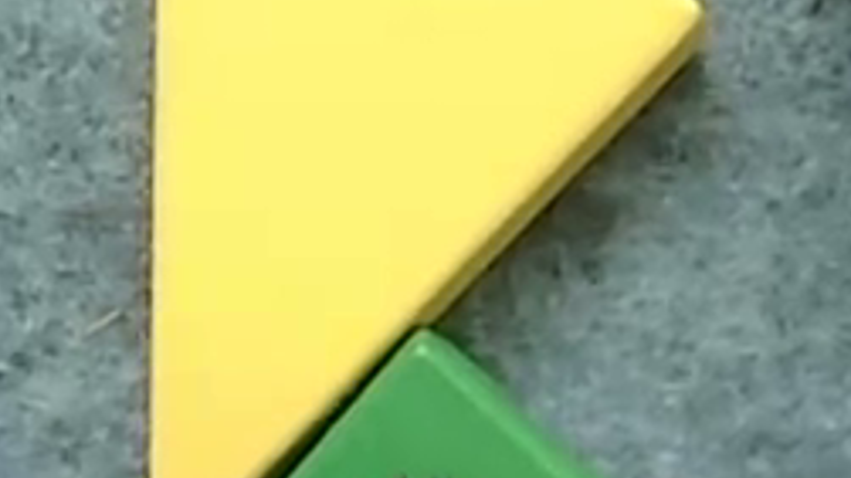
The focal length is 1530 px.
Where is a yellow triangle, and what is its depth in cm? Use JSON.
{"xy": [408, 32], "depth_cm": 13.7}
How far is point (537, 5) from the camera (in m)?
0.134
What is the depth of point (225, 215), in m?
0.140
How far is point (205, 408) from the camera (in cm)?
14.0
